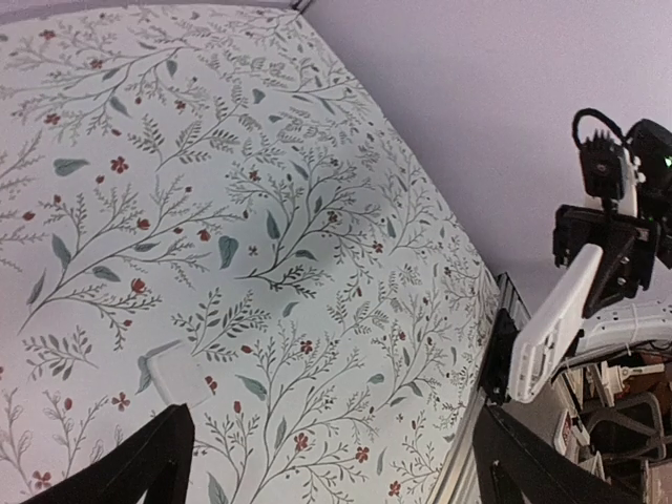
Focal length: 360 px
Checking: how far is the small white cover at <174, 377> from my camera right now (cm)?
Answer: About 23.5 cm from the camera.
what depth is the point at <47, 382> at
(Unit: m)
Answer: The depth is 0.172 m.
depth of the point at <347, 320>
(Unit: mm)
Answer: Around 370 mm.
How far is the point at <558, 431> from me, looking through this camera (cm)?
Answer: I'd say 62.4 cm.
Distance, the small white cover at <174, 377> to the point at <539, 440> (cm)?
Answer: ~24.1 cm
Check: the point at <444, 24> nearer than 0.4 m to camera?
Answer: no
